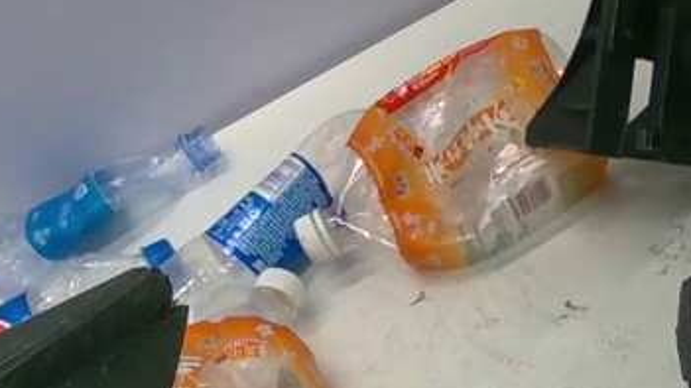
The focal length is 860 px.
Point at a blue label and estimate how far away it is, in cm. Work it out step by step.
Location: (251, 231)
Edge pixels: (243, 262), (324, 181)
Apparent size = sqrt((324 - 243)**2 + (262 - 181)**2) = 115 px
Real size ~ 7.3 cm
Depth = focal length * real size / apparent size = 860 * 7.3 / 115 = 54.6 cm
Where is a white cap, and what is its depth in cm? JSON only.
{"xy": [314, 235], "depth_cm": 53.5}
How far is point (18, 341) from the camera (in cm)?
10.4
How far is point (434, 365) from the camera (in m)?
0.481
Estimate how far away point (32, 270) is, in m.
0.616
